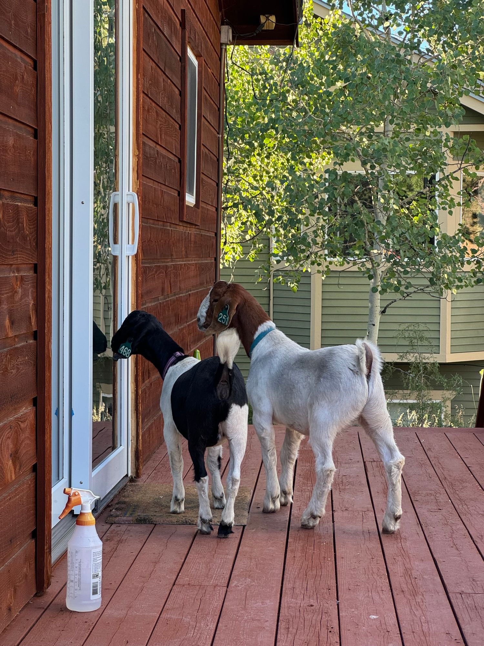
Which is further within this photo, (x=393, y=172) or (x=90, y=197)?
(x=393, y=172)

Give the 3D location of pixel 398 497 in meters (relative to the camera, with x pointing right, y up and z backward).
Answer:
(0.72, -0.80, -3.34)

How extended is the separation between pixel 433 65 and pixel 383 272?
3.46 meters

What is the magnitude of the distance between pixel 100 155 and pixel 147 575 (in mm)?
1928

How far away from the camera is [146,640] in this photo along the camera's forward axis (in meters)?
2.32

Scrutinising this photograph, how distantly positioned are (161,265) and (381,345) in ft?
24.0

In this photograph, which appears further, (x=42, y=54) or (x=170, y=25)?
(x=170, y=25)

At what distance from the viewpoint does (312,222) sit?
11523mm

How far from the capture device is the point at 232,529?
11.1 ft

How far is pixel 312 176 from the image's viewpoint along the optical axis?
9664 millimetres

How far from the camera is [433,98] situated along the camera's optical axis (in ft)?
28.2

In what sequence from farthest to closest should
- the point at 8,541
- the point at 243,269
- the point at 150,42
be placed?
the point at 243,269 → the point at 150,42 → the point at 8,541

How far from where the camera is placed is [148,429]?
180 inches

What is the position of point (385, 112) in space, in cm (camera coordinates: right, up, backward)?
(168, 247, -852)

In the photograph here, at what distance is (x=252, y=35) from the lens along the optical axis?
7.65 metres

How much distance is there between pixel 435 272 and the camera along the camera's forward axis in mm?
8836

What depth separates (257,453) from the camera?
4.98m

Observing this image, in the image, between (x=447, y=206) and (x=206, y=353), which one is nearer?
(x=206, y=353)

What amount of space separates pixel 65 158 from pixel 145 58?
4.09 ft

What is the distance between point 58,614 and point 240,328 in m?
1.64

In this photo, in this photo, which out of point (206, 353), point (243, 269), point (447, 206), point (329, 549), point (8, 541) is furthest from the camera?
point (243, 269)

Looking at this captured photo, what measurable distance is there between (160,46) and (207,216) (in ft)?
9.06

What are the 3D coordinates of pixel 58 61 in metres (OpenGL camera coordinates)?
(-0.80, 1.13, -3.15)
